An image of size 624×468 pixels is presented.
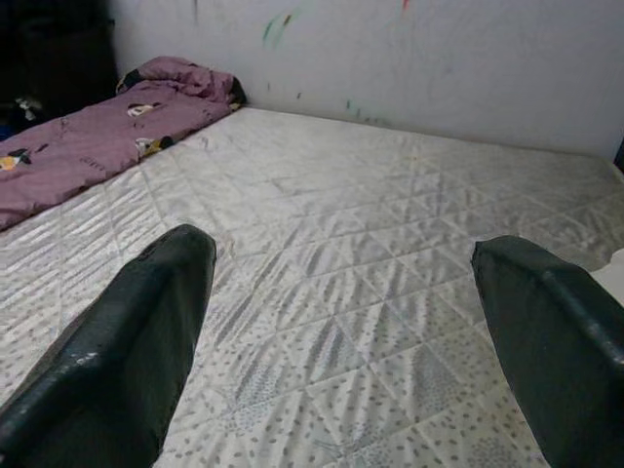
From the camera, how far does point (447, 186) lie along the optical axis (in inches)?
39.08

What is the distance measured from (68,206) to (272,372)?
621 millimetres

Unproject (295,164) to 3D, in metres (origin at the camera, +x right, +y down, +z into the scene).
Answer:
(-0.042, -0.177, 1.061)

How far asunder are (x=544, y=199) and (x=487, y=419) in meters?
0.663

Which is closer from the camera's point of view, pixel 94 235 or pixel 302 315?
pixel 302 315

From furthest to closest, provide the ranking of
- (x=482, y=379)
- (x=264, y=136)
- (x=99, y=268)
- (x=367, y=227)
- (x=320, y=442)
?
(x=264, y=136) → (x=367, y=227) → (x=99, y=268) → (x=482, y=379) → (x=320, y=442)

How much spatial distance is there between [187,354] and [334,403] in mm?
446

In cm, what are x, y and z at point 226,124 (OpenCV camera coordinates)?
(-27.8, -34.8, 130.0)

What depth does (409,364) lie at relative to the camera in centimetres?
54.1

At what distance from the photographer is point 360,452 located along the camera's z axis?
43.9 cm

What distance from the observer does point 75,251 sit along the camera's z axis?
2.367 feet

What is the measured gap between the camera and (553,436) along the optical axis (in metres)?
0.072

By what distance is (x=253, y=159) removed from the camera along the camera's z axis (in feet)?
3.546

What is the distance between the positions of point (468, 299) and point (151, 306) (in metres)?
0.663

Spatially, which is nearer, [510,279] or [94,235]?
[510,279]

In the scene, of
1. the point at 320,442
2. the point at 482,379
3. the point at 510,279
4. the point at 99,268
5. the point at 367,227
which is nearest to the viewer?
the point at 510,279

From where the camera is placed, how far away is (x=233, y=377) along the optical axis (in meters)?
0.510

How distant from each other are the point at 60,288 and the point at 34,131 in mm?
744

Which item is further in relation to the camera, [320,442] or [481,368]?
[481,368]

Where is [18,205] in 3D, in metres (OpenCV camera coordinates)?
(-0.597, -0.051, 0.806)

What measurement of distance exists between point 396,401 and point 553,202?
71.2 cm

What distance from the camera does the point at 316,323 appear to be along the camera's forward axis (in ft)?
1.950

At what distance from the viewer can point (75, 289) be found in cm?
63.8
